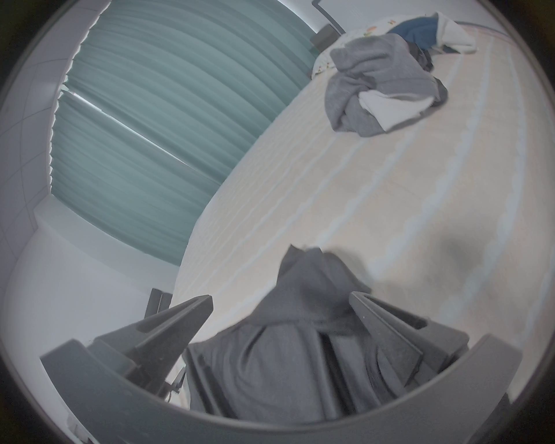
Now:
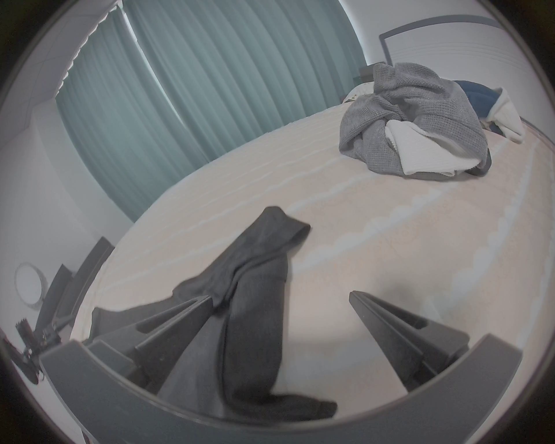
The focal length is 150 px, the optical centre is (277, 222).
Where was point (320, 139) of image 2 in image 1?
[313, 125]
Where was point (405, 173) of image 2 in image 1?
[385, 130]
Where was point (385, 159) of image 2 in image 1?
[368, 125]
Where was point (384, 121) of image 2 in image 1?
[356, 95]
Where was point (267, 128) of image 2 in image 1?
[257, 131]
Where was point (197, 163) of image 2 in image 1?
[210, 189]
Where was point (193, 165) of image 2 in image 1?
[207, 193]
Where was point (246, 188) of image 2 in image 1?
[277, 188]
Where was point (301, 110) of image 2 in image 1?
[278, 102]
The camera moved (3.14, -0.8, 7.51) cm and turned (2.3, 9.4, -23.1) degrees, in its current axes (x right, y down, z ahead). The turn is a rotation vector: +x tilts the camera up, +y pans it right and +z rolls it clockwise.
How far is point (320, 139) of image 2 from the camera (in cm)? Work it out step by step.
Same point in image 1: (313, 125)
Lens distortion: too large to triangulate
Depth: about 34.0 cm
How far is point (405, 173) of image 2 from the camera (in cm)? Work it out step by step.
Same point in image 1: (385, 130)
Lens distortion: too large to triangulate
Depth: about 12.4 cm
